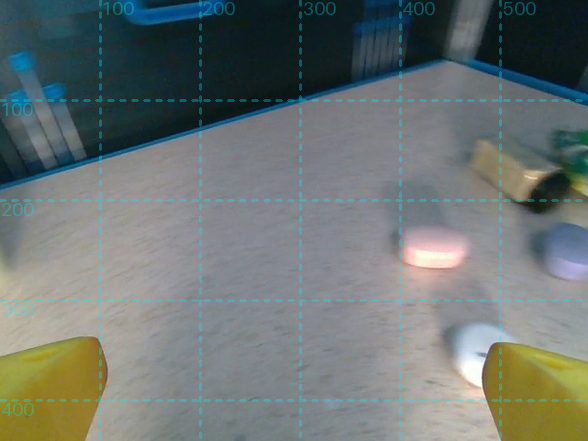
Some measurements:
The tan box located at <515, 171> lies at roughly 41 centimetres from the camera.
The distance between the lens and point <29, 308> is 31 centimetres.
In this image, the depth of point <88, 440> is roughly 24 centimetres.
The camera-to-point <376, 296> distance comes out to 32 centimetres.
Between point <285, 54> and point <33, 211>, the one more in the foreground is point <33, 211>.
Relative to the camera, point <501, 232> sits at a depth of 39 centimetres.
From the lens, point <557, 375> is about 7 centimetres away.
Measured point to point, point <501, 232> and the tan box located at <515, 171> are 7 centimetres apart.
